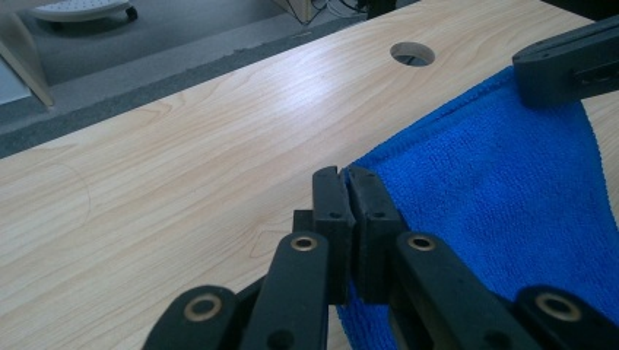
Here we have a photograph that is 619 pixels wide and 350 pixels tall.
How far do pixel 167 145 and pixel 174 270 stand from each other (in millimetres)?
112

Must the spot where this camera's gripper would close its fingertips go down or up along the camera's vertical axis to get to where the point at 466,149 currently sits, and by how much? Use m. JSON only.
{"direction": "up", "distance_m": 0.019}

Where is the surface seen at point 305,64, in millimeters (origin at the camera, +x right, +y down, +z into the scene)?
(-4, -117, 335)

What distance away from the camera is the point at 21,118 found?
1.098 meters

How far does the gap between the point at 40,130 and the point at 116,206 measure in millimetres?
1159

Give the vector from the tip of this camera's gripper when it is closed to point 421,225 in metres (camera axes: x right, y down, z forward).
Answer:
(0.031, 0.011, 0.002)

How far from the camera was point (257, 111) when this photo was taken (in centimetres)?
28.9

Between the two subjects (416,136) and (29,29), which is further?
(29,29)

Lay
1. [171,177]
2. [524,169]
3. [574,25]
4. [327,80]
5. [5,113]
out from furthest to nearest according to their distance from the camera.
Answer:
[5,113], [574,25], [327,80], [171,177], [524,169]

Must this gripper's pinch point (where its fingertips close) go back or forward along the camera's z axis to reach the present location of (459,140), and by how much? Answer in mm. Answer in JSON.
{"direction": "forward", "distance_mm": 24}

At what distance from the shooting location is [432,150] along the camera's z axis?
0.124m

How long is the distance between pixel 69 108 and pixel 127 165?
117.1 cm

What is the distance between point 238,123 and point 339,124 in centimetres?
8.9

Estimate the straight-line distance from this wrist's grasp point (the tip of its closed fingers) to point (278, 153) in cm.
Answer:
15.1

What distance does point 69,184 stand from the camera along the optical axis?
9.30 inches

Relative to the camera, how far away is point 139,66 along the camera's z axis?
4.237ft

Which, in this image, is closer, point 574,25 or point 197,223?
point 197,223

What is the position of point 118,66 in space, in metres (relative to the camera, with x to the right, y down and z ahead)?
(-0.783, -0.447, 1.290)

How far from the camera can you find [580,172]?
0.508 feet

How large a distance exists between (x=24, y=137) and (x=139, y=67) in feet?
1.546

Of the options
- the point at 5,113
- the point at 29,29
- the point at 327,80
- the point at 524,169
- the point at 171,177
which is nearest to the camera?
the point at 524,169

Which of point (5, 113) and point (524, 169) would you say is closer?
point (524, 169)

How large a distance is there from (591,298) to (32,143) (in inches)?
54.06

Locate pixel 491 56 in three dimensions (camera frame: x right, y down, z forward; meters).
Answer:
(0.203, -0.133, 0.352)

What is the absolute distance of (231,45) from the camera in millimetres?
1390

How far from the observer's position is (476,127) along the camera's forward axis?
0.478 feet

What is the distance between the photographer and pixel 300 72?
0.326 meters
